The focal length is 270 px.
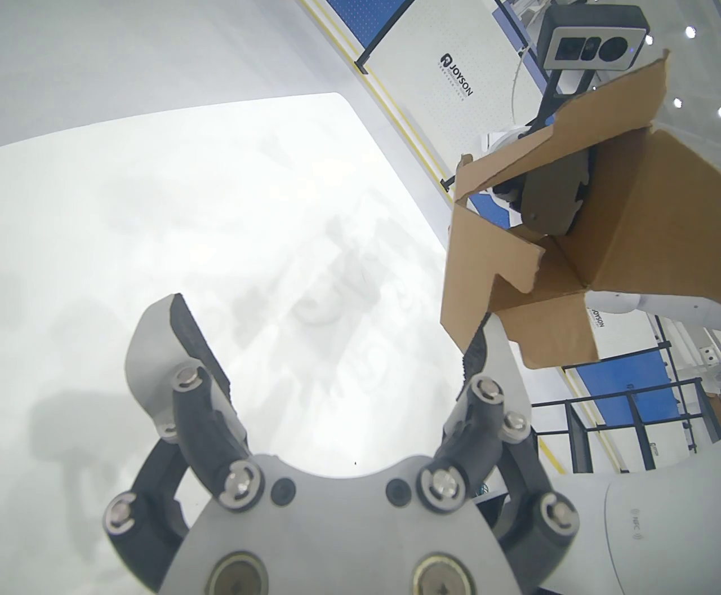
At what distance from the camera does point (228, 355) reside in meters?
0.235

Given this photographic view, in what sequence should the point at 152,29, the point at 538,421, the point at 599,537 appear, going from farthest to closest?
the point at 538,421
the point at 152,29
the point at 599,537

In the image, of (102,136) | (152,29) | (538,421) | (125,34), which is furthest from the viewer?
(538,421)

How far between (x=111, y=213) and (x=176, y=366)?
207mm

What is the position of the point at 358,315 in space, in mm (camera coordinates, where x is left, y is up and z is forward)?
(-20, -18, 375)

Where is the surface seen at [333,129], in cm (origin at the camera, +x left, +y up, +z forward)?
(2.1, 32.4, 49.6)

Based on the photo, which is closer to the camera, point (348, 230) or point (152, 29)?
point (348, 230)

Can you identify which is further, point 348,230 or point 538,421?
point 538,421

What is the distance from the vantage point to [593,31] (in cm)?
15.4

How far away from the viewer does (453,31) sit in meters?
2.094

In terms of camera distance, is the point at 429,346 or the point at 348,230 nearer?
the point at 348,230

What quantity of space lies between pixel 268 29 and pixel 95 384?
8.008 ft

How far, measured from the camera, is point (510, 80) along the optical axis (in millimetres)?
2125

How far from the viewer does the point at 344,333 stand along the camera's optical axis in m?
0.345

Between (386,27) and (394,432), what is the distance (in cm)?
328.3

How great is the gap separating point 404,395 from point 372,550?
0.361 meters

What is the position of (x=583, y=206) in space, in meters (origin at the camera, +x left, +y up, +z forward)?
(-0.132, 0.053, 0.141)

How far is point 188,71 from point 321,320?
1.457 meters

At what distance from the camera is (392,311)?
437 mm

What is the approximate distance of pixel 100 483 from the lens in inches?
5.92

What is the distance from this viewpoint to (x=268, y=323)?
0.900 ft

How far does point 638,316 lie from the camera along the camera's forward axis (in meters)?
2.618

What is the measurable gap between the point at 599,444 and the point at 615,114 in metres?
4.587
